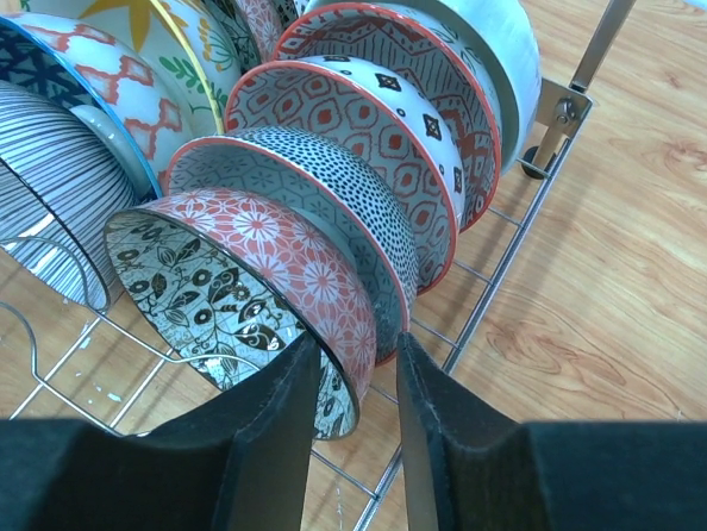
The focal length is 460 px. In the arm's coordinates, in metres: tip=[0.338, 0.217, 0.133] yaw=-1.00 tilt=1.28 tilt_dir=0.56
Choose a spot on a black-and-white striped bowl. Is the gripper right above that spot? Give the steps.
Black-and-white striped bowl: at (62, 181)
Spot straight below the gripper: (357, 343)
Offset right in the picture ≈ -0.111 m
Offset up in the picture ≈ 0.061 m
Picture right, in the arm's axes = (cos(yaw), sin(yaw)) = (cos(-1.00), sin(-1.00)) = (0.540, -0.841)
Picture up, in the arm's axes = (-sin(yaw), cos(yaw)) = (0.841, 0.540)
Move = offset right × picture right + offset up × picture up = -0.111 × (0.540, -0.841) + 0.061 × (0.841, 0.540) = (-0.009, 0.126) m
New position = tip + move = (0.338, 0.217) + (-0.009, 0.126) = (0.329, 0.343) m
Length of the move = √((-0.009)² + 0.126²) = 0.126 m
Lined up (within 0.02 m)? 0.126 ≥ 0.02, so no
